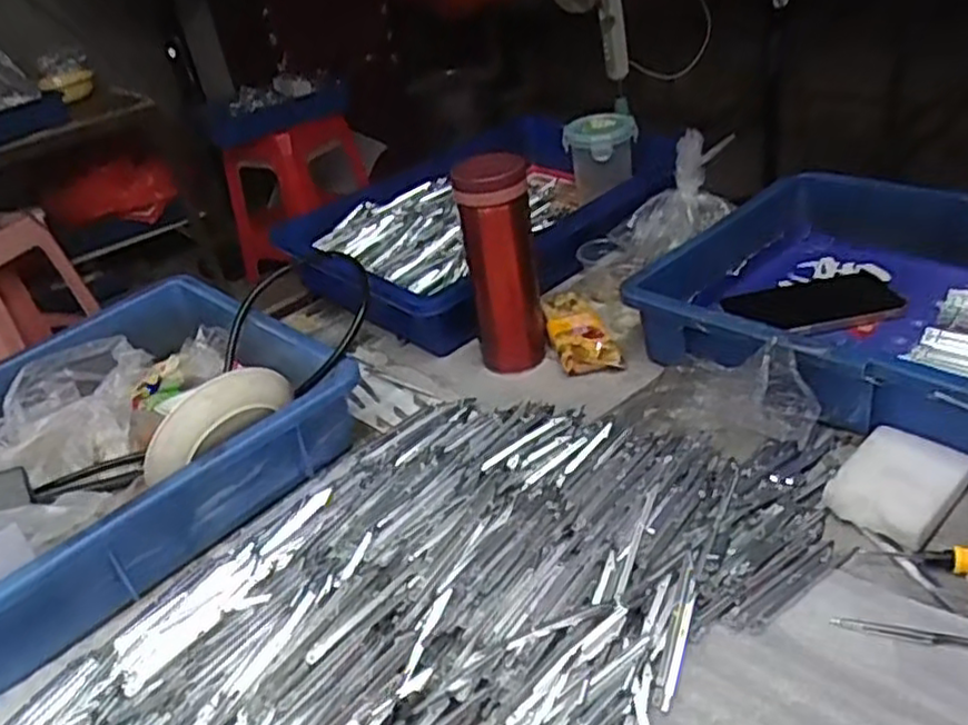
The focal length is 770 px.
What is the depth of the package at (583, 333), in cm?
71.5
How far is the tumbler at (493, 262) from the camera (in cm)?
66.1
